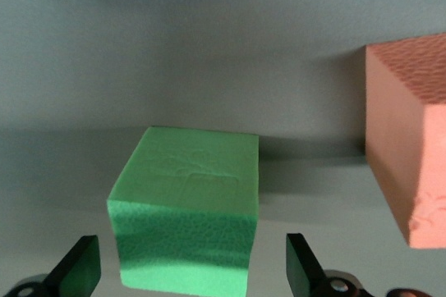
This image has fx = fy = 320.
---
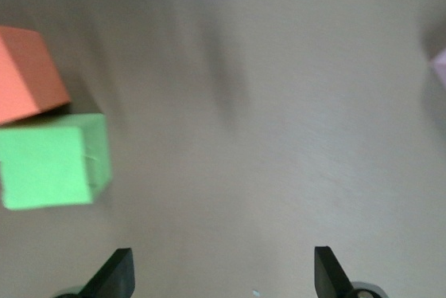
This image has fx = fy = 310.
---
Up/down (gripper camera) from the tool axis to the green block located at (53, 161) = Up.
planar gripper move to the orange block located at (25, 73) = Left by 137 millimetres, then up by 98 millimetres.
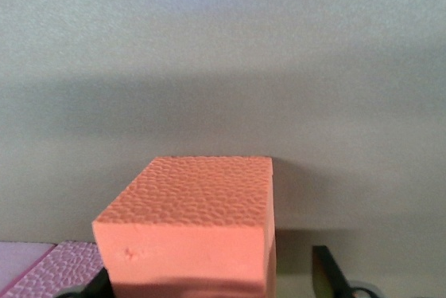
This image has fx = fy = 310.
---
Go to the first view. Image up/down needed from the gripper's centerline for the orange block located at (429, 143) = Up.
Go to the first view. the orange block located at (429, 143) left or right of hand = Right.
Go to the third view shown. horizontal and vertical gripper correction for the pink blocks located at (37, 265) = Left by 102 millimetres, then down by 9 millimetres.
